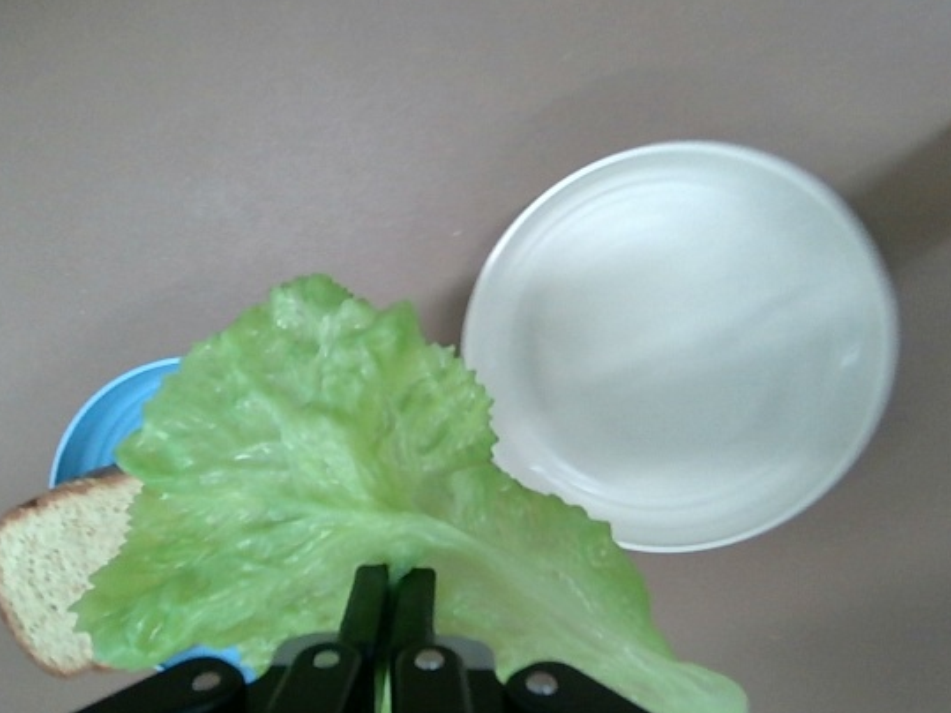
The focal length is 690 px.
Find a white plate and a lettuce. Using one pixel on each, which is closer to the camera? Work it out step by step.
White plate: pixel (680, 330), depth ≈ 34.3 cm
Lettuce: pixel (316, 442), depth ≈ 16.4 cm
Comparison: 16.4 < 34.3
Closer: lettuce
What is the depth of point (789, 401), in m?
0.34
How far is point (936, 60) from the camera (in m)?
0.31
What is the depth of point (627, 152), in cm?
31.3
